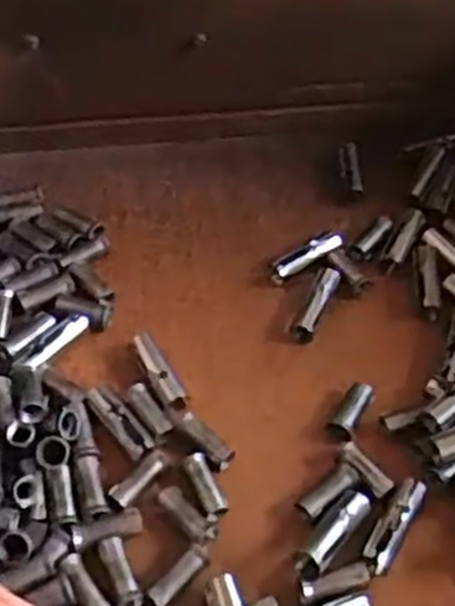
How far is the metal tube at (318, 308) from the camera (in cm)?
39.6
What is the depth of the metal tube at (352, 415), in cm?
36.5
